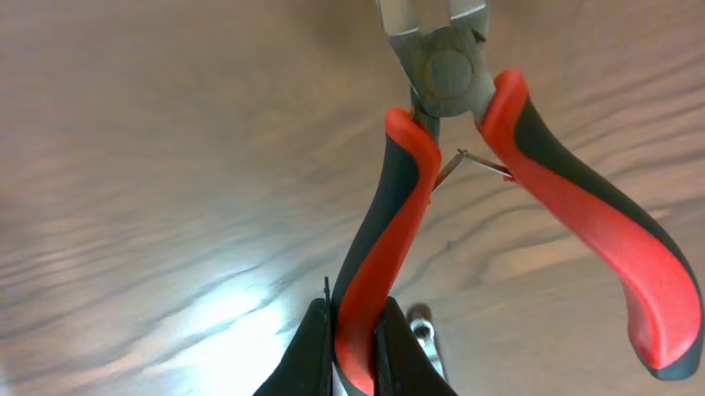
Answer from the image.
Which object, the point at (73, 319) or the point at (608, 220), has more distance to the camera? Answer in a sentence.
That would be the point at (73, 319).
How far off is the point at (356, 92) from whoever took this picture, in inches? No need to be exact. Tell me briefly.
Roughly 8 in.
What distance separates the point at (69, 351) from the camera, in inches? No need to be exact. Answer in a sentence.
I'd say 9 in.
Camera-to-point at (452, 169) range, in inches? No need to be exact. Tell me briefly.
8 in from the camera.
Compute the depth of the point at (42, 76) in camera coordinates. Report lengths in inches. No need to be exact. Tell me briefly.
About 7 in from the camera.
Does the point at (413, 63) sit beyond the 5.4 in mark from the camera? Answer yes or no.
no
